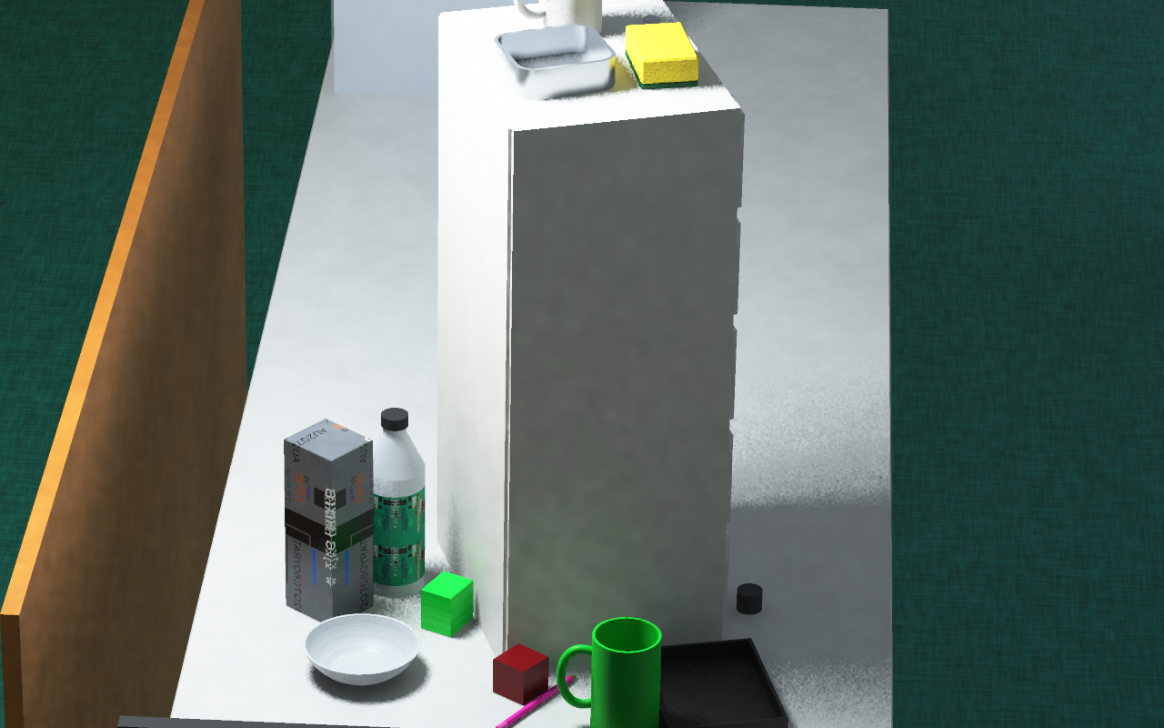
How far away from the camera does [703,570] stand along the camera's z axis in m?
5.280

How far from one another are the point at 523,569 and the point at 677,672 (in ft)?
0.682

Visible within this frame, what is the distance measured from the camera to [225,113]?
6779 mm

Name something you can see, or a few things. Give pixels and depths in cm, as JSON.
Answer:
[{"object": "pencil", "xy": [533, 704], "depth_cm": 520.5}, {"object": "box", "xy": [328, 521], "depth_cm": 529.1}]

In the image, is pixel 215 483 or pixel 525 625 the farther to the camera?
pixel 215 483

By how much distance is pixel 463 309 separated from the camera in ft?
17.281

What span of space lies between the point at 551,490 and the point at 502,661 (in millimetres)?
192

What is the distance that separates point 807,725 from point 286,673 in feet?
1.841

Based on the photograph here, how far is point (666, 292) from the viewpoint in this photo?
16.760ft

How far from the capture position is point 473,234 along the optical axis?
17.002 ft

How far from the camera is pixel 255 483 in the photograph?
563.2cm

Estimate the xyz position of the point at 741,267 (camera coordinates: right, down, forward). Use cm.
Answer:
(19.9, -12.0, 613.9)

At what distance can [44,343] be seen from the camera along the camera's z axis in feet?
25.974

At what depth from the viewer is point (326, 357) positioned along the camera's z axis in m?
5.909

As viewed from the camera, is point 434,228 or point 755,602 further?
point 434,228

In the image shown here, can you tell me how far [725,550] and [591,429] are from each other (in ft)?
0.791

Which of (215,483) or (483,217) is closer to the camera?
(483,217)

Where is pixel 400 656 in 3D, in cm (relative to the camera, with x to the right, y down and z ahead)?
(-19.5, 31.4, 528.0)
